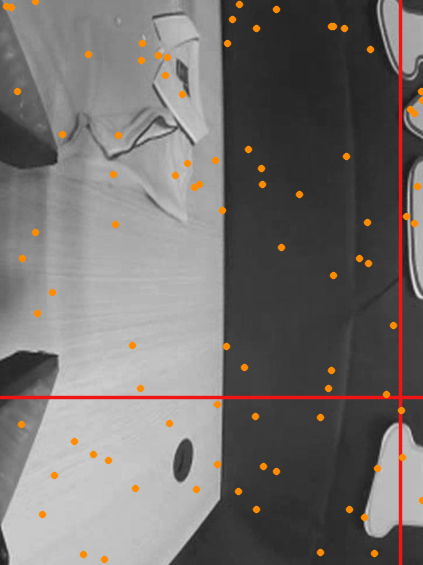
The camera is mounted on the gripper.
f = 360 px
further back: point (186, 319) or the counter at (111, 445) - point (186, 319)
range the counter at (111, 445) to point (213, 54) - 58.2 centimeters
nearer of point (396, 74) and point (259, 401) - point (396, 74)
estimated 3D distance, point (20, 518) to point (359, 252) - 47.7 centimeters
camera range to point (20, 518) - 16.8 centimeters
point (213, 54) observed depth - 50.1 centimeters
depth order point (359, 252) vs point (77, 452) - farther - point (359, 252)
